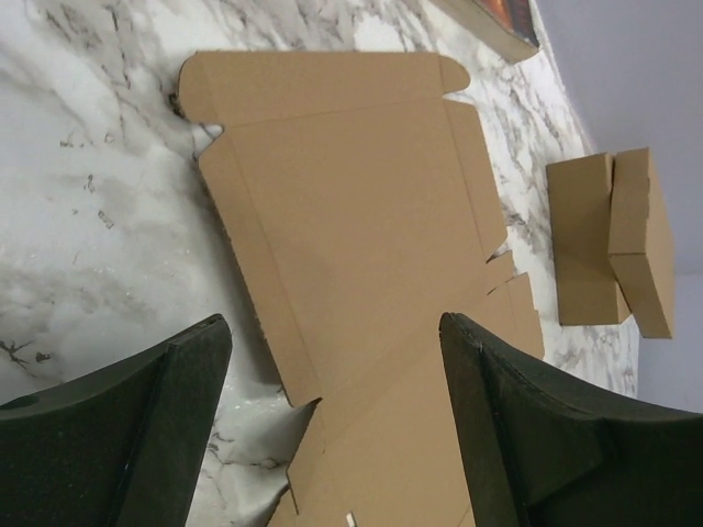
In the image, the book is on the right.
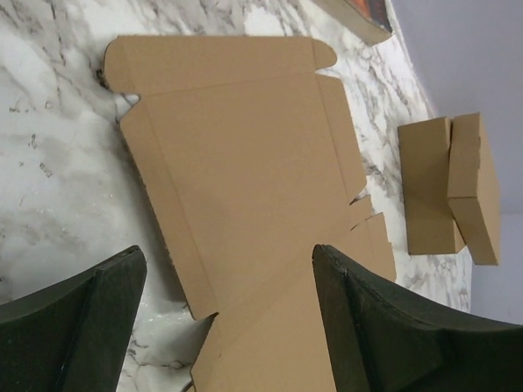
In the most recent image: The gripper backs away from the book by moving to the left.
